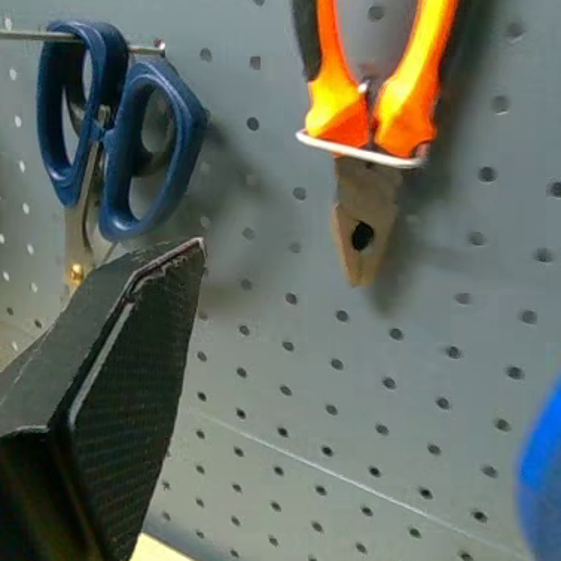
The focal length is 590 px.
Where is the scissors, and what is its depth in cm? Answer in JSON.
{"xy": [93, 179], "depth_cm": 25.1}
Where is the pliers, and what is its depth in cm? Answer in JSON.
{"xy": [377, 134], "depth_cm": 20.5}
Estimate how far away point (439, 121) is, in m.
0.214
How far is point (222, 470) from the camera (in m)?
0.331
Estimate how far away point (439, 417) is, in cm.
25.7
